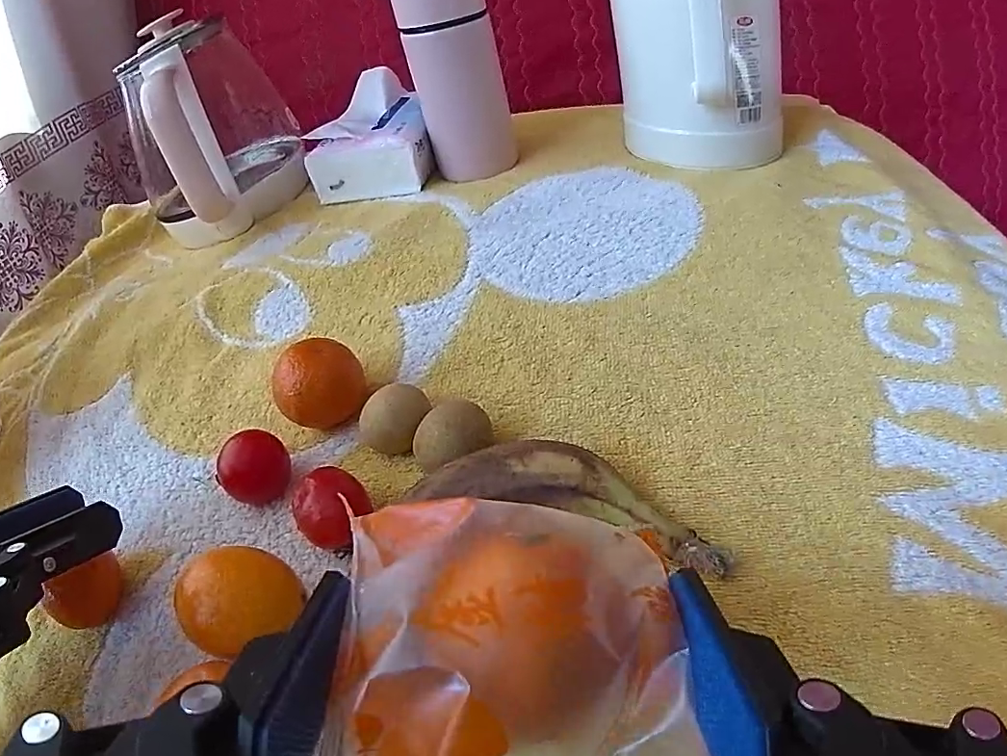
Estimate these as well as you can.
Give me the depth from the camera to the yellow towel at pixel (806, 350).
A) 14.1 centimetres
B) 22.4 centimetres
B
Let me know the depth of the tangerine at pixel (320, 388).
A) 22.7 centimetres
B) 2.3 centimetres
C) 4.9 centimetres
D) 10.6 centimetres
A
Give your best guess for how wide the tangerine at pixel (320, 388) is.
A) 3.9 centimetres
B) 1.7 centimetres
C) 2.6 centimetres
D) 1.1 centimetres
A
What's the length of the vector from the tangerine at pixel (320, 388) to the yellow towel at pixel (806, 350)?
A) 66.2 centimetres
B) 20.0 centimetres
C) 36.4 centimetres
B
